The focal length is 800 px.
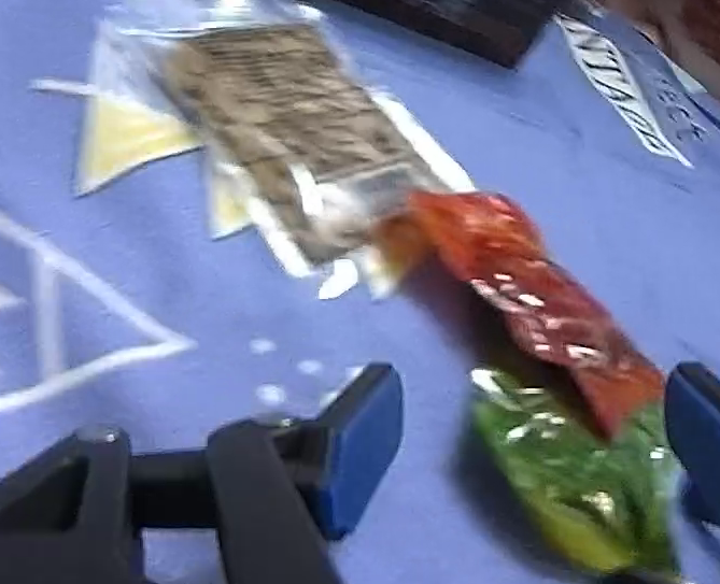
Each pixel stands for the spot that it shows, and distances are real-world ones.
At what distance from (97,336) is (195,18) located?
127 mm

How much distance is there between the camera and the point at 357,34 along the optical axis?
308 mm

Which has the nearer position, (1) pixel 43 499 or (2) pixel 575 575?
(1) pixel 43 499

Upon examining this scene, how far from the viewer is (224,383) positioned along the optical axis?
0.556 feet

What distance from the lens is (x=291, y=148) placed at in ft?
0.728

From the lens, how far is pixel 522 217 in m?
0.254

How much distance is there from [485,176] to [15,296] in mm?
179

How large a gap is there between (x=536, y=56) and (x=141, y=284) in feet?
0.965

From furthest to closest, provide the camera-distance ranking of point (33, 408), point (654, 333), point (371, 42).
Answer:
point (371, 42) > point (654, 333) > point (33, 408)

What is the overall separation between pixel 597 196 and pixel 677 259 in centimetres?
4.3

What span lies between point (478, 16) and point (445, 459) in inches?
9.04

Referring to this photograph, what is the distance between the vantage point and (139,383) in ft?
0.517

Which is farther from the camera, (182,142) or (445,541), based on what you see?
(182,142)

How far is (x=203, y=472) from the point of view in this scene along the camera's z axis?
0.320 ft

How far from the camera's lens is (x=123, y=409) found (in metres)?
0.152

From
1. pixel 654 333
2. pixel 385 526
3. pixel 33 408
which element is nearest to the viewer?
pixel 33 408

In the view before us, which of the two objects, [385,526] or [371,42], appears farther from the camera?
[371,42]

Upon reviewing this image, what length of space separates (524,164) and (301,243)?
12.8cm

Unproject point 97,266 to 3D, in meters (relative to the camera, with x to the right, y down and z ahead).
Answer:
(-0.058, -0.004, 0.170)

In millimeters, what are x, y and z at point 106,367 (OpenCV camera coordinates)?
(-51, 16, 155)

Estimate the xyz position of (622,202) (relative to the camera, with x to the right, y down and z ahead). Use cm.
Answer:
(11.0, -3.7, 32.3)

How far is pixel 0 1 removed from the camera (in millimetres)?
201

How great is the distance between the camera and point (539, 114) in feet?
1.133
